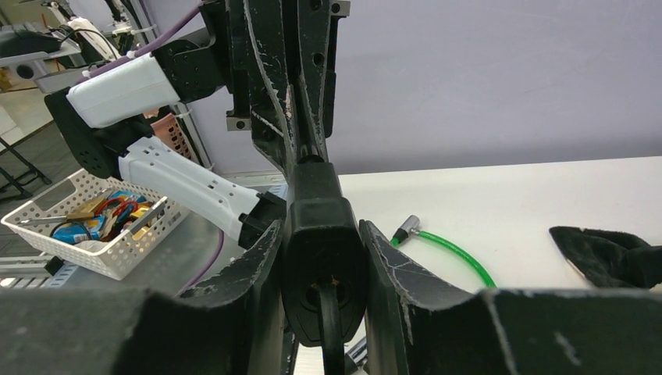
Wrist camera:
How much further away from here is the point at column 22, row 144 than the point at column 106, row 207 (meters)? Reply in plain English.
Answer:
With the point at column 106, row 207 set to zero depth, the point at column 22, row 144 sits at 2.756 m.
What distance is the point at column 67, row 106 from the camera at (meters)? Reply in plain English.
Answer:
The distance from the camera to the point at column 67, row 106 is 0.404 m.
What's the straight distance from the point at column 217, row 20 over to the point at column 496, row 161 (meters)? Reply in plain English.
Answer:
The point at column 217, row 20 and the point at column 496, row 161 are 0.645 m apart.
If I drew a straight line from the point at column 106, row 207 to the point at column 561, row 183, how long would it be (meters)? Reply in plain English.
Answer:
A straight line from the point at column 106, row 207 to the point at column 561, row 183 would be 0.930 m long.
